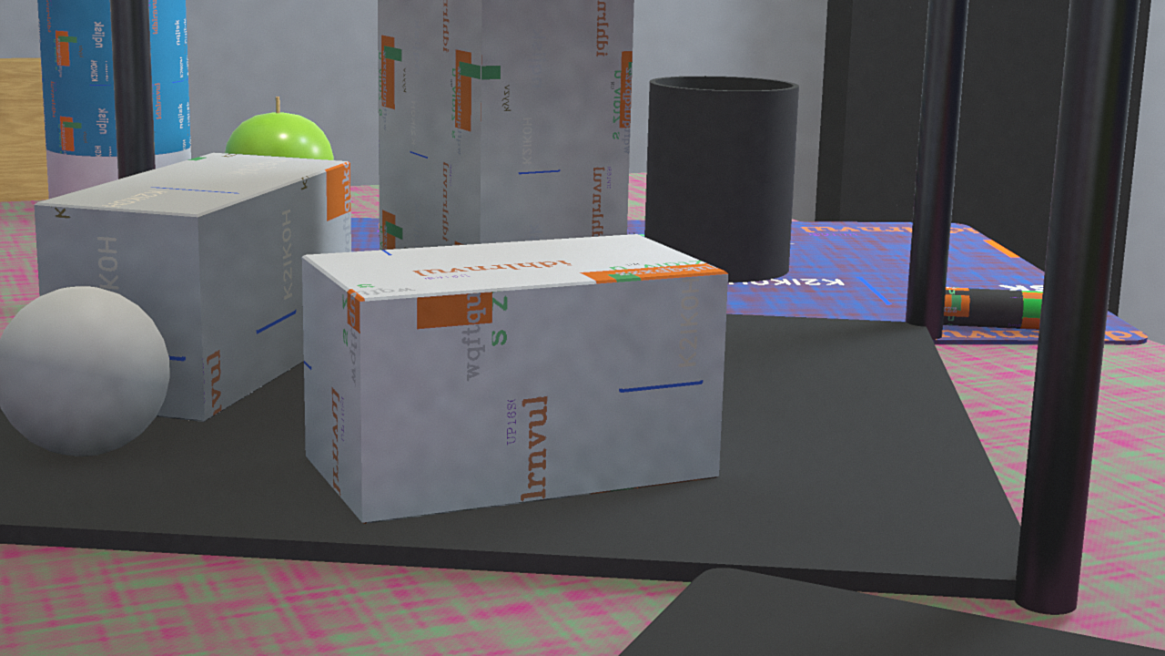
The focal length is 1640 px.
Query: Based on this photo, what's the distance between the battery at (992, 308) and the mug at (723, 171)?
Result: approx 16 centimetres
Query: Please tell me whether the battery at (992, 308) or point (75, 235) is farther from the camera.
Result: I'd go with the battery at (992, 308).
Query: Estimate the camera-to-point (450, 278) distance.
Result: It's about 51 centimetres away.
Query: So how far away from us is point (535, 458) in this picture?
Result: It's 52 centimetres away.
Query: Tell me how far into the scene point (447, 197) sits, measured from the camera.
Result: The depth is 63 centimetres.
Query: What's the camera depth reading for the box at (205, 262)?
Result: I'd estimate 58 centimetres.
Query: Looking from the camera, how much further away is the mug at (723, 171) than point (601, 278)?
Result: Around 34 centimetres, I think.
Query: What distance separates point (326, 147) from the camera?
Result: Maybe 102 centimetres.
